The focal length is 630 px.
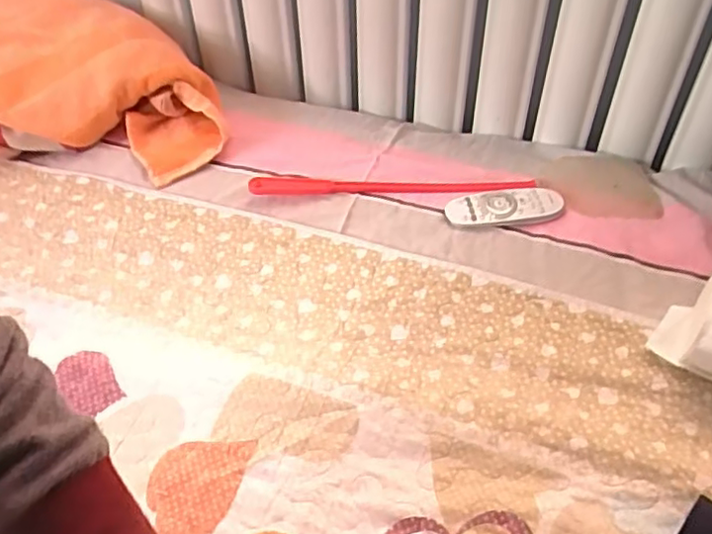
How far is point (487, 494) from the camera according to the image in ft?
1.732

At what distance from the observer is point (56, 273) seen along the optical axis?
0.705 meters

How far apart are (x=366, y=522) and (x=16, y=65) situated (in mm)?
693

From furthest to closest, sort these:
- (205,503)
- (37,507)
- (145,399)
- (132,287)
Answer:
(132,287) → (145,399) → (205,503) → (37,507)

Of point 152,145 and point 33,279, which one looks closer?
point 33,279

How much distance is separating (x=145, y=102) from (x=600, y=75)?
1.927 feet

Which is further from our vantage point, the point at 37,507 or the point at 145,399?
the point at 145,399

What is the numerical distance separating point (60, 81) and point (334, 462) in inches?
22.66

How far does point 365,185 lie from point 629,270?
0.308 meters

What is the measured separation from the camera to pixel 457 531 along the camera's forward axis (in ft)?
1.677

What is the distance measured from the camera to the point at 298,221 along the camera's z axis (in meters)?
0.737

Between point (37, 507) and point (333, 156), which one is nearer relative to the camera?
point (37, 507)

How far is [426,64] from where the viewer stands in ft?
3.058

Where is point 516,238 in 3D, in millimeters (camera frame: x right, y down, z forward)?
(179, -31, 700)

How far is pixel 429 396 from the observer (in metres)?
0.578

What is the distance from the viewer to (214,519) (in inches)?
20.75

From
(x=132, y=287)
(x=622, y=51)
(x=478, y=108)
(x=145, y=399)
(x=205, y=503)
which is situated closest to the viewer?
(x=205, y=503)

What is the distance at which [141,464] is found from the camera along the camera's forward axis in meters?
0.558

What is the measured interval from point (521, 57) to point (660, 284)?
35.9 cm

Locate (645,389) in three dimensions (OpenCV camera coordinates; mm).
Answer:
(268, 113, 582)

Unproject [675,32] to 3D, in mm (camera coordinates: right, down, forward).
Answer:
(369, -271, 723)

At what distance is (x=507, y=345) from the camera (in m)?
0.614

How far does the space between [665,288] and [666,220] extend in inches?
4.34
